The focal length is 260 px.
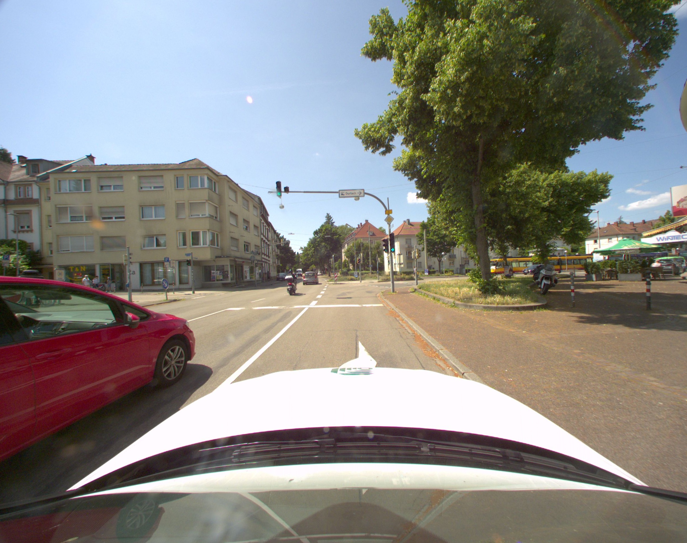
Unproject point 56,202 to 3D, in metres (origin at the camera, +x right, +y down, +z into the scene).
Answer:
(-29.00, -6.66, 25.56)

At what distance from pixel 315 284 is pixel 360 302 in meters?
17.1

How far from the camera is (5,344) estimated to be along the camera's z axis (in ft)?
6.16

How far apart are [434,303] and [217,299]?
39.7ft

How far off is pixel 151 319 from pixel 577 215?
32.8m

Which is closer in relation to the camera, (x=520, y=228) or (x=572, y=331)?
(x=572, y=331)

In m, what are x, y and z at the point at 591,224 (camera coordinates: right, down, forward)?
(24.27, -4.50, 25.61)

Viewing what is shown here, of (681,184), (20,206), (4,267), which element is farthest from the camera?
(20,206)

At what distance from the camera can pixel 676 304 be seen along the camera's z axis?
7.37 meters

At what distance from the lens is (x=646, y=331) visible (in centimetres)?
470

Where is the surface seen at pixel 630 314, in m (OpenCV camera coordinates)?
(6.79, 1.06, 6.19)

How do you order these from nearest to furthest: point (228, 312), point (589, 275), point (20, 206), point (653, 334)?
point (653, 334)
point (228, 312)
point (589, 275)
point (20, 206)

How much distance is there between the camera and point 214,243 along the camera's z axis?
27.5 meters

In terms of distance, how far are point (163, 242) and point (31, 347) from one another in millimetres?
29437

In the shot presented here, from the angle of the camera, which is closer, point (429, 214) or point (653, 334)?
point (653, 334)

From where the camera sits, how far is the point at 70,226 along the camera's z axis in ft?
84.0

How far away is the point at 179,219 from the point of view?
25.9m

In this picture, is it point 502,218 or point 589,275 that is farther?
point 589,275

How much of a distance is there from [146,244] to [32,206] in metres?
14.3

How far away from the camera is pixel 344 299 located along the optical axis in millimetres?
12794

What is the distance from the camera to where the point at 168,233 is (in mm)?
25924

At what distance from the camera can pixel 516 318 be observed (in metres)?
6.36

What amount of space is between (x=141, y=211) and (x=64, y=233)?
24.7 feet
